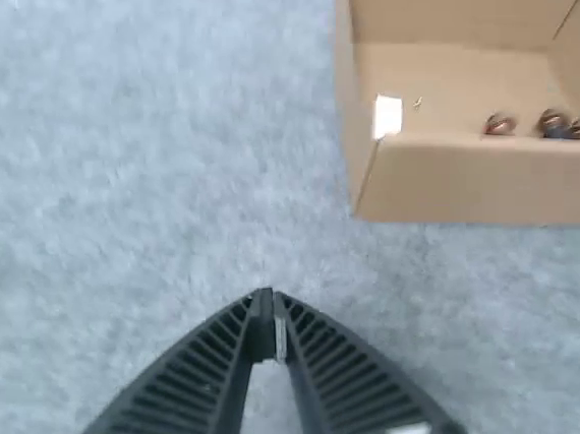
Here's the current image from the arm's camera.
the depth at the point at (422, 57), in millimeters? roughly 346 mm
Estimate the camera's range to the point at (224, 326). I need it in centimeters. roughly 11.4 cm
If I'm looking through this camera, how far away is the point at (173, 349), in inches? roughly 4.1 in
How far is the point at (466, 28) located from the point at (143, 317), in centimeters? roughly 30.5 cm
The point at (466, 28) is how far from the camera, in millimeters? roughly 344 mm
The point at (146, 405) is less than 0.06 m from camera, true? no
